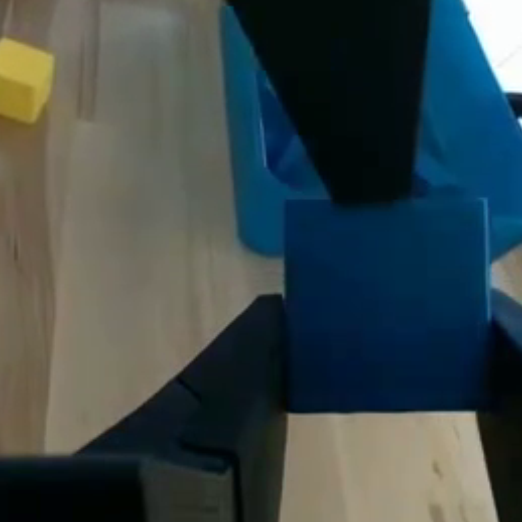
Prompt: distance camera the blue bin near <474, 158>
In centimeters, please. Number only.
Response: 46.2

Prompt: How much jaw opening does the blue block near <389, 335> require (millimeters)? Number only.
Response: 29

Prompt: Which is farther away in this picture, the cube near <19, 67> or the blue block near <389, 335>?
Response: cube

